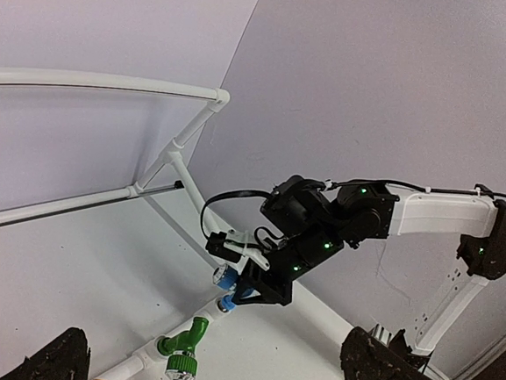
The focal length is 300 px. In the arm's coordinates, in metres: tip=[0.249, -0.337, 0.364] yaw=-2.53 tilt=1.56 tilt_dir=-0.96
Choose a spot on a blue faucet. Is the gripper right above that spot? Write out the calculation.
Blue faucet: at (231, 277)
Spot straight below the gripper: below the image
Offset right in the image: about 0.109 m
Offset up in the image: about 0.293 m
Image right, in the arm's axes = (cos(yaw), sin(yaw)) = (cos(-2.53), sin(-2.53)) = (-0.819, -0.574)
Image up, in the arm's axes = (-sin(yaw), cos(yaw)) = (0.574, -0.819)
Move = offset right * image right + offset up * image up = 0.109 * (-0.819, -0.574) + 0.293 * (0.574, -0.819) = (0.079, -0.303) m
Goal = tip + move = (0.249, -0.337) + (0.079, -0.303) = (0.328, -0.640) m
Length of the move = sqrt(0.079^2 + (-0.303)^2) = 0.313 m
Lined up (within 0.02 m)? 0.313 >= 0.02, so no
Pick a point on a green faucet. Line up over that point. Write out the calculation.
Green faucet: at (182, 348)
Spot straight below the gripper: below the image
Offset right in the image: about 0.053 m
Offset up in the image: about 0.161 m
Image right, in the arm's axes = (cos(yaw), sin(yaw)) = (cos(-2.53), sin(-2.53)) = (-0.819, -0.574)
Image up, in the arm's axes = (-sin(yaw), cos(yaw)) = (0.574, -0.819)
Move = offset right * image right + offset up * image up = 0.053 * (-0.819, -0.574) + 0.161 * (0.574, -0.819) = (0.049, -0.162) m
Goal = tip + move = (0.249, -0.337) + (0.049, -0.162) = (0.298, -0.499) m
Length of the move = sqrt(0.049^2 + (-0.162)^2) = 0.169 m
Lined up to begin with (within 0.02 m)? 0.169 >= 0.02, so no
